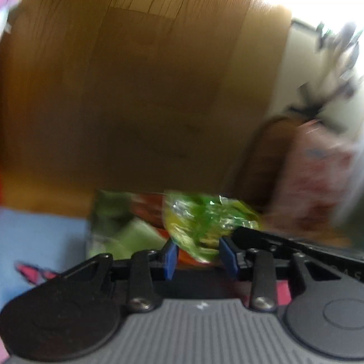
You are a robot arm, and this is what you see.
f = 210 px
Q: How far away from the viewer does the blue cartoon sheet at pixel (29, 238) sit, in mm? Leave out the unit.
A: 227
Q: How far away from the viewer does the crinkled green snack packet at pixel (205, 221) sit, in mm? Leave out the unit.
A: 247
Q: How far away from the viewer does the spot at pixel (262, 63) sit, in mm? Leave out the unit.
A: 254
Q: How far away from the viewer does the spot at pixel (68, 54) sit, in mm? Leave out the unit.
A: 201
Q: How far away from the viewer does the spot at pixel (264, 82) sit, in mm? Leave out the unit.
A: 270
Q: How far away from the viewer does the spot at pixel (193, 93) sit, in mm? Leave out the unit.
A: 265
